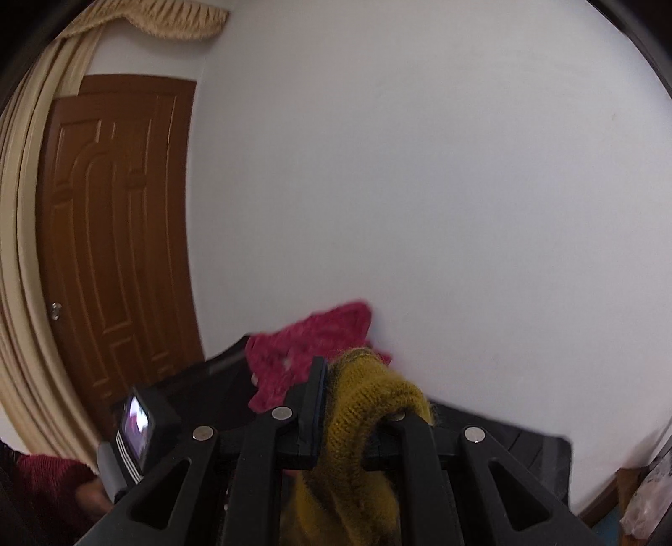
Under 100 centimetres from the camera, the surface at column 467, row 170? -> Yes
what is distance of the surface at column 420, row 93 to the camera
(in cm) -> I'd say 48 centimetres.
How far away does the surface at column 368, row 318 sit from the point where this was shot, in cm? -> That's 71 centimetres.
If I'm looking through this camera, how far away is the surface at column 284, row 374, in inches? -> The camera is 25 inches from the surface at column 284, row 374.
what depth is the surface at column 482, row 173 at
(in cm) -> The camera is 47 centimetres from the surface at column 482, row 173.
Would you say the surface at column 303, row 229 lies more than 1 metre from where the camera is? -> No
